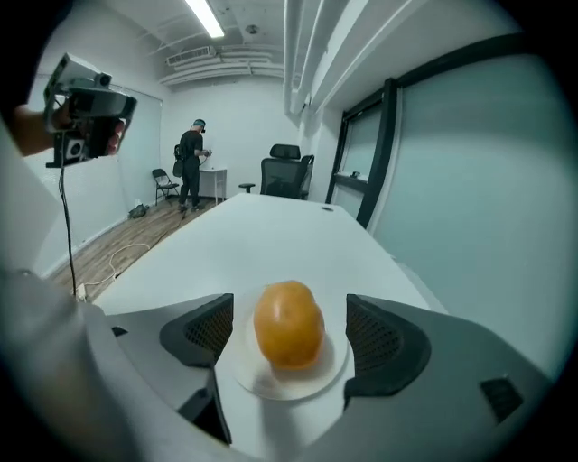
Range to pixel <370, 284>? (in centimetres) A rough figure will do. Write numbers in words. twenty-six centimetres
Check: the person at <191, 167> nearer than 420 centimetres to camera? yes
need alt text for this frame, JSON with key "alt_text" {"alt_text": "Wrist camera view of a gripper over a round orange item on a white plate, with a person standing at the far end of the room"}
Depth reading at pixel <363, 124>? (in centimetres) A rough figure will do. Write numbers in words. one hundred thirteen centimetres
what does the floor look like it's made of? Wood or wood-look planks
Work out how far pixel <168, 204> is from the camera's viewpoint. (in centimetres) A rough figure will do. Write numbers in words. two hundred thirty-seven centimetres
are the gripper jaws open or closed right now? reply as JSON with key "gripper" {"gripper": "open"}
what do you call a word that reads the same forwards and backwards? A palindrome
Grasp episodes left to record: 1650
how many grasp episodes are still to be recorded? There are 1650 grasp episodes left to record.
